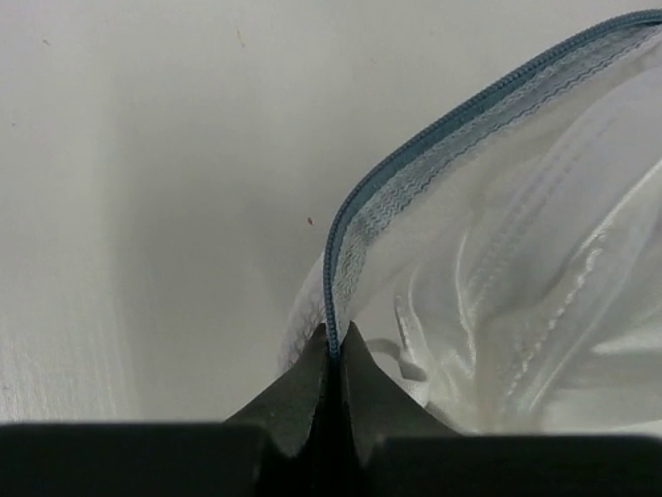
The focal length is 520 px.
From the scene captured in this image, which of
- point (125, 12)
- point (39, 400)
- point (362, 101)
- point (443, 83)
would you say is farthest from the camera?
point (443, 83)

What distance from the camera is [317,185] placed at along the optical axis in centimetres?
26.2

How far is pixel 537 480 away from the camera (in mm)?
31

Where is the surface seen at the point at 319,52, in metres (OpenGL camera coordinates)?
(-0.006, 0.103, -0.278)

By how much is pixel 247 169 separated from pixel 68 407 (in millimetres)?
126

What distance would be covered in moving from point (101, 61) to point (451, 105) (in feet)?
0.62

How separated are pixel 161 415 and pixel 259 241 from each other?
0.09 m

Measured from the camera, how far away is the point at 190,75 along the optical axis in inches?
9.64

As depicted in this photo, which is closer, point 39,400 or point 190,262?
point 39,400

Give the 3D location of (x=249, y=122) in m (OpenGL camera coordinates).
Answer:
(-0.039, 0.060, -0.252)

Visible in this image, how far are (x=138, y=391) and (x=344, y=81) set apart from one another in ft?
0.60

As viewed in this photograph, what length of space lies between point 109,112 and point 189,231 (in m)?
0.06

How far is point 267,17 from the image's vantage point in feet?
0.88

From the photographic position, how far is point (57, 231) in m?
0.21

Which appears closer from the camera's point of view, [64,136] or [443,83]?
[64,136]

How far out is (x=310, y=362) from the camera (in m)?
0.11

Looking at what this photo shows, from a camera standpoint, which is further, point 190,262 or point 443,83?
point 443,83

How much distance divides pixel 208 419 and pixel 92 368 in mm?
51

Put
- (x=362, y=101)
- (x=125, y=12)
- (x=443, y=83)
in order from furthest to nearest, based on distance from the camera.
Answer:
(x=443, y=83) → (x=362, y=101) → (x=125, y=12)

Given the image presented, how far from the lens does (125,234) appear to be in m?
0.22

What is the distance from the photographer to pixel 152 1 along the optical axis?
0.800ft

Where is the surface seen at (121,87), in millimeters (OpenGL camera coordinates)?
(-91, 70, -230)

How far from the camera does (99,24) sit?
0.760 ft
